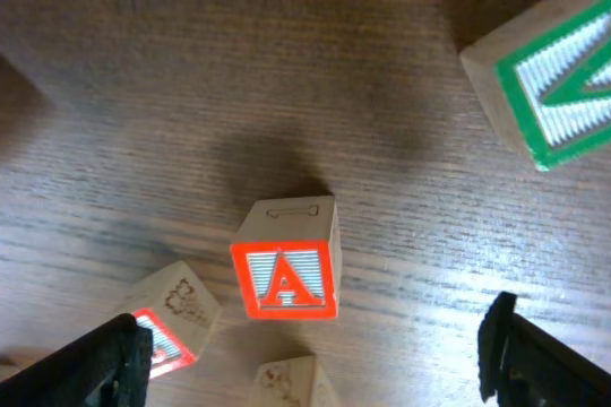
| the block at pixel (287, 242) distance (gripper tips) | 2.7 cm |
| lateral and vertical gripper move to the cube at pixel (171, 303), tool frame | left by 4.7 cm; down by 2.1 cm |
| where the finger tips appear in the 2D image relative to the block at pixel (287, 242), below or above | below |
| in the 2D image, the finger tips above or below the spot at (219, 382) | above |
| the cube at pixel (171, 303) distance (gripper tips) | 6.4 cm |
